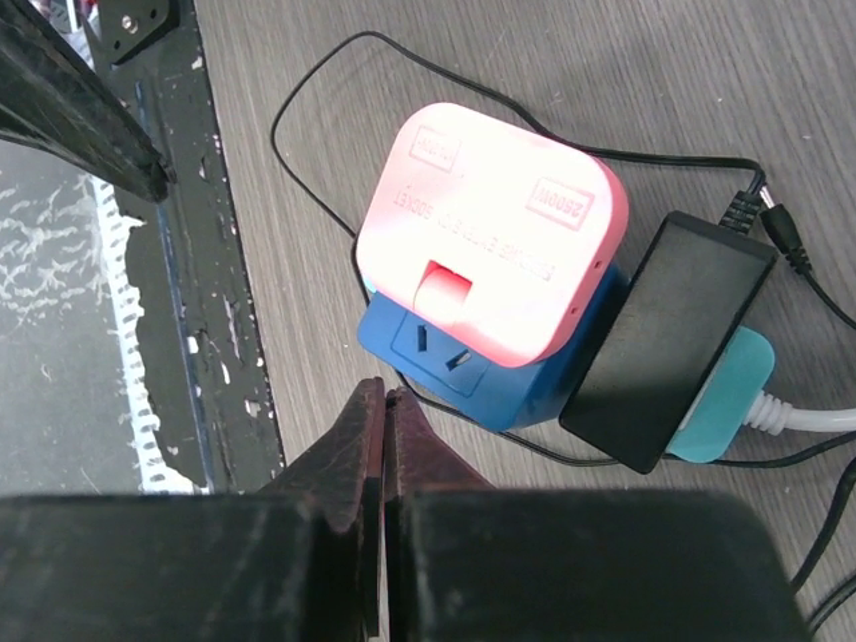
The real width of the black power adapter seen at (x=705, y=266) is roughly three centimetres.
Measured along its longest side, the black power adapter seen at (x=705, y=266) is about seven centimetres.
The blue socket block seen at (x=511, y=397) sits sixteen centimetres from the camera.
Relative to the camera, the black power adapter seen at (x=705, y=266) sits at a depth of fifteen centimetres.
